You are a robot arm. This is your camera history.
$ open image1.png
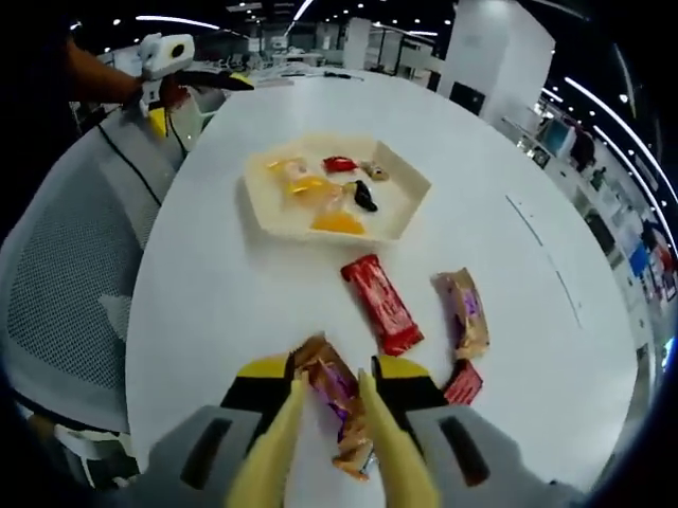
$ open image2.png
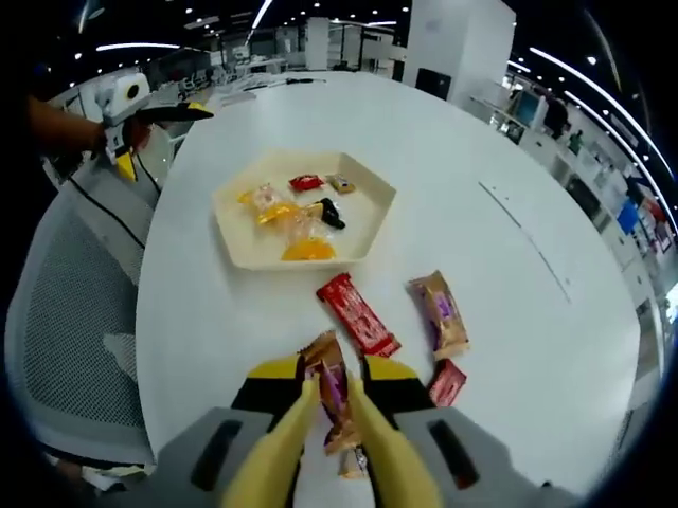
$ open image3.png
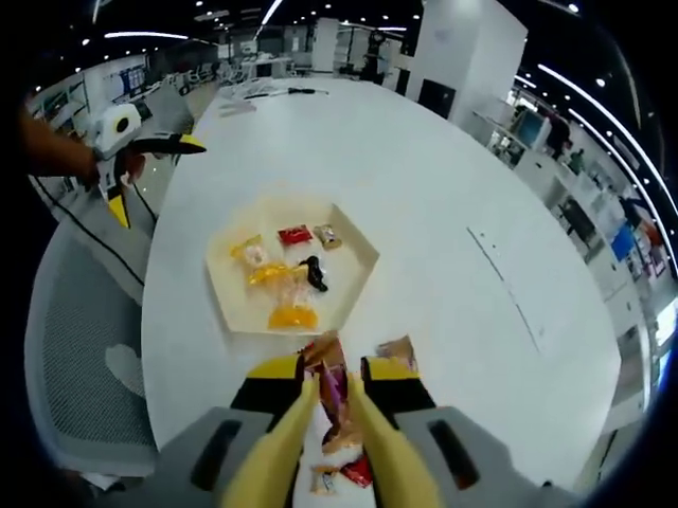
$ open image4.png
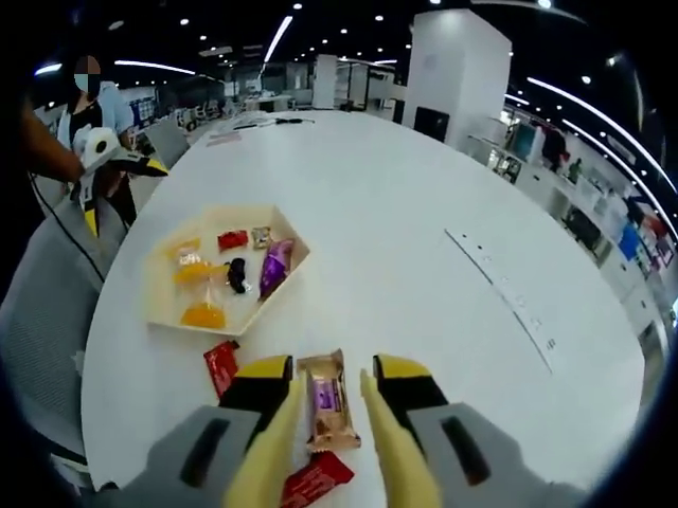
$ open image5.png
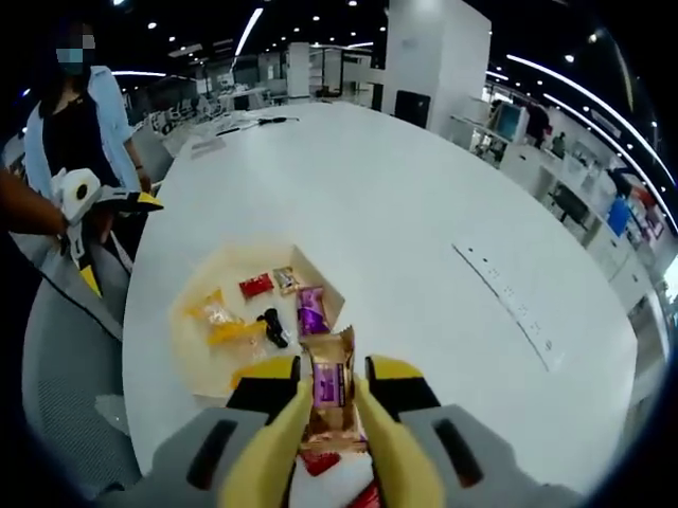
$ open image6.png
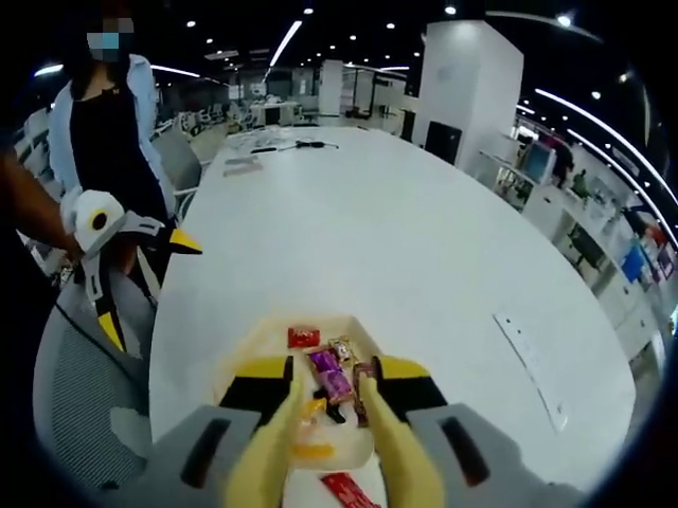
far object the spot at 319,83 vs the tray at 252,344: spot at 319,83
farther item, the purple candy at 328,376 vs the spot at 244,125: spot at 244,125
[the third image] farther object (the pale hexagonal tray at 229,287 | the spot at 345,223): spot at 345,223
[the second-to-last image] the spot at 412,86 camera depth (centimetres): 206.5
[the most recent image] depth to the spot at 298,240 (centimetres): 44.0
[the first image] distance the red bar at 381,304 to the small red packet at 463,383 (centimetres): 9.4
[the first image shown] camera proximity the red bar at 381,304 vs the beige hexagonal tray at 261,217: red bar
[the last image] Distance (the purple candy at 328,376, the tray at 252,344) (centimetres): 10.1
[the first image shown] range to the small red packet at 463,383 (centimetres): 12.9
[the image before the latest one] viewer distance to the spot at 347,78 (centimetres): 440.2
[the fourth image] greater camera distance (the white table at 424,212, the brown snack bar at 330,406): white table
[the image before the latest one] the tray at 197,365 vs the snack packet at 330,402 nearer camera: snack packet
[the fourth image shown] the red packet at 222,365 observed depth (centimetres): 15.5
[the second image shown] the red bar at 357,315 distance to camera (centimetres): 18.2
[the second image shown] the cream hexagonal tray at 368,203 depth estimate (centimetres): 27.3
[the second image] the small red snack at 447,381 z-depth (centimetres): 14.7
